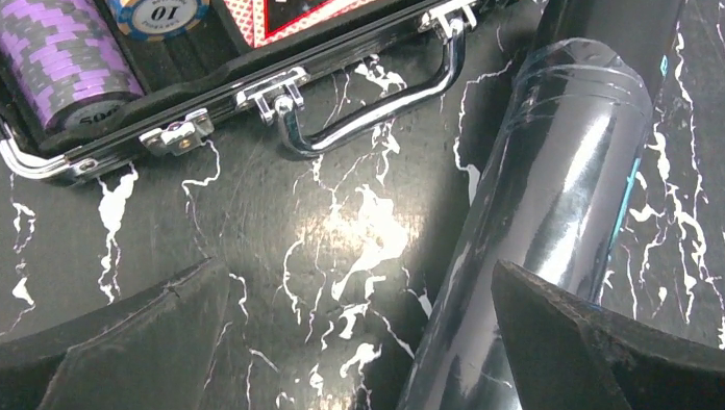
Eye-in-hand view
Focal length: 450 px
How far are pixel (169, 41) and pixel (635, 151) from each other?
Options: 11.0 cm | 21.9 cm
21.9 cm
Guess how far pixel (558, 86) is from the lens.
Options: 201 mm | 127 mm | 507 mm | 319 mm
201 mm
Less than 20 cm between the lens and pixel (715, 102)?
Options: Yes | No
No
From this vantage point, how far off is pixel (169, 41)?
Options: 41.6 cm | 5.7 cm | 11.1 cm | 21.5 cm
21.5 cm
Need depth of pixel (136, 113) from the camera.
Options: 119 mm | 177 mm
177 mm
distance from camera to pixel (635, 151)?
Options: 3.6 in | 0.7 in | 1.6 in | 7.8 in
7.8 in
